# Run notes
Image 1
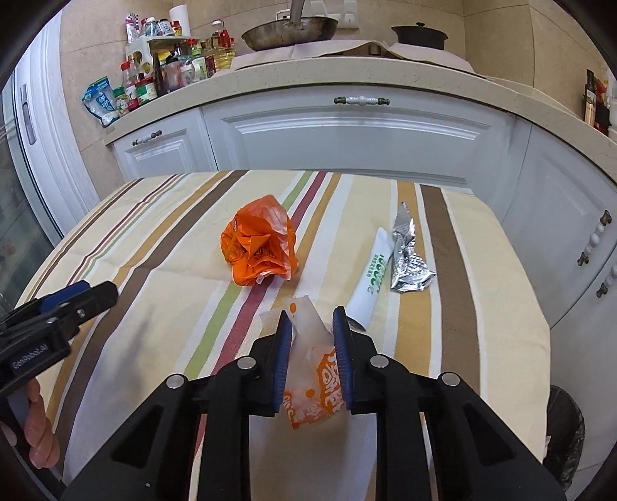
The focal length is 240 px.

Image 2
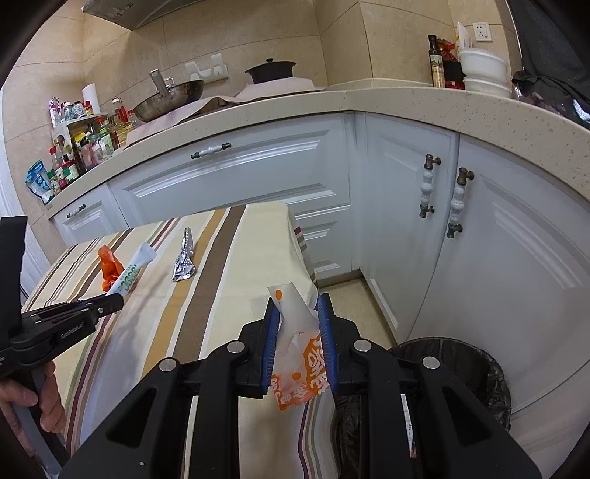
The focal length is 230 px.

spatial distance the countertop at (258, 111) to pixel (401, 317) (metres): 0.703
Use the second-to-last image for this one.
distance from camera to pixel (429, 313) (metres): 0.148
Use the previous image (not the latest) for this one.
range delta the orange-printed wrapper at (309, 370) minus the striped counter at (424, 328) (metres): -0.030
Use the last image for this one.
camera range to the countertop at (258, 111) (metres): 0.508
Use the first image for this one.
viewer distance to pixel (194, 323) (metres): 0.158
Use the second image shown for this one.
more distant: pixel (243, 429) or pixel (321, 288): pixel (321, 288)
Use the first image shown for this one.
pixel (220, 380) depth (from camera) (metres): 0.066
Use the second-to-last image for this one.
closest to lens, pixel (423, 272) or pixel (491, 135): pixel (423, 272)
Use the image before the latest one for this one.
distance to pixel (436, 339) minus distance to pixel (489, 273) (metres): -0.032
